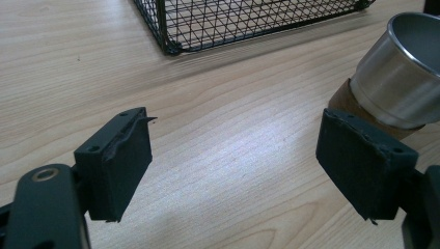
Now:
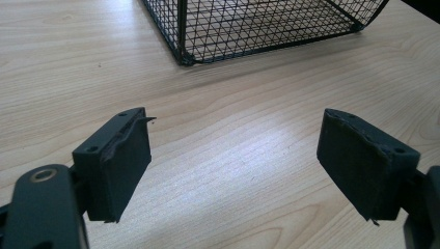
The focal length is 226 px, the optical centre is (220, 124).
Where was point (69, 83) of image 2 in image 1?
[45, 79]
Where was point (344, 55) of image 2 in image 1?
[346, 36]
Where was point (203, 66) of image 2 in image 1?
[191, 55]
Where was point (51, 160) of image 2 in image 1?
[24, 163]
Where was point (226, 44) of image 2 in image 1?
[216, 29]
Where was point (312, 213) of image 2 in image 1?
[310, 211]
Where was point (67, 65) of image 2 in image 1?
[44, 60]
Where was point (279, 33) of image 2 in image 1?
[274, 15]
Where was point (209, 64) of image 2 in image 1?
[196, 53]
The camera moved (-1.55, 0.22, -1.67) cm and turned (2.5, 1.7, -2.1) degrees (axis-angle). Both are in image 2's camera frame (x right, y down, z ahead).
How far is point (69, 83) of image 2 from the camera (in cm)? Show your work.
Match in image 1: (45, 79)
Lens distortion: small
With the camera's turn undone = (45, 79) rotated by (-2.5, -1.7, 2.1) degrees = (37, 82)
Disparity in x = 37 - 69 = -32 px
Pixels from centre = 37 - 220 = -183 px
Depth = (focal length * move right - pixels from centre * move ahead) / disparity = (226 * (-1.55) - (-183) * (-1.67)) / (-32) = (-350.3 - 305.61) / (-32) = -655.91 / (-32) = 20.5 cm
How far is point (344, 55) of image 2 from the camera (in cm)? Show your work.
Match in image 1: (346, 36)
Lens distortion: small
With the camera's turn undone = (346, 36) rotated by (-2.5, -1.7, 2.1) degrees = (338, 53)
Disparity in x = 338 - 344 = -6 px, too small to triangulate
Depth by eye: about 31.8 cm
